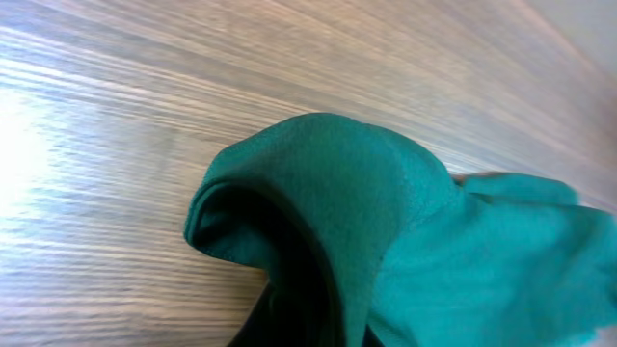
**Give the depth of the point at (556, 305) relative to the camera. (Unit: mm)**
332 millimetres, roughly.

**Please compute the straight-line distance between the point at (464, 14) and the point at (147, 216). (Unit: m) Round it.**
About 0.35 metres apart.

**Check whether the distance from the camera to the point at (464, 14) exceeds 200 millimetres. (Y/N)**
Y.

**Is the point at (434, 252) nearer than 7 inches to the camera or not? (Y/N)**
N.

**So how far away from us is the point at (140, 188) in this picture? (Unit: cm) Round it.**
Estimated at 16 centimetres.

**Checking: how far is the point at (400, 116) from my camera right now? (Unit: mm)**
257 millimetres from the camera.

